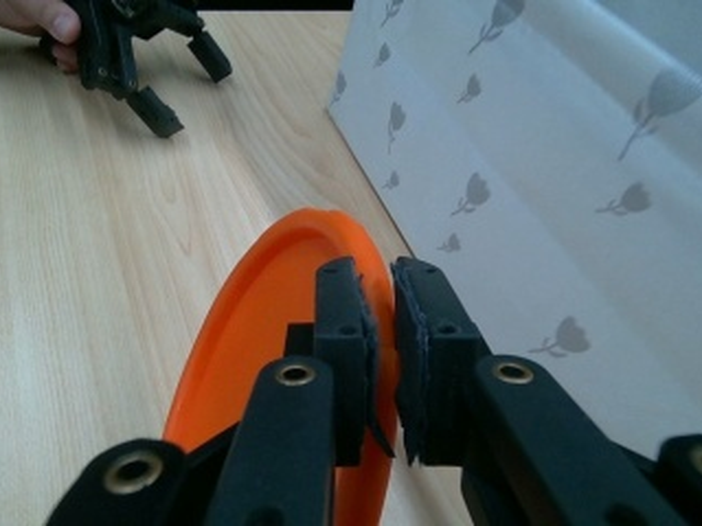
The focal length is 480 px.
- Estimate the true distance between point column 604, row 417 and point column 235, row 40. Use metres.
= 0.456
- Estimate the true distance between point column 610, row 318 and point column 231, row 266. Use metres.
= 0.219
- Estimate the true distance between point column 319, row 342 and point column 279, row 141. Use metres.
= 0.345
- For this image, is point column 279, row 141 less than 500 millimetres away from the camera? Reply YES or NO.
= YES
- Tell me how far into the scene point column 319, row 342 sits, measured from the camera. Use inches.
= 3.1
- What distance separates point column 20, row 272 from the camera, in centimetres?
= 27.5
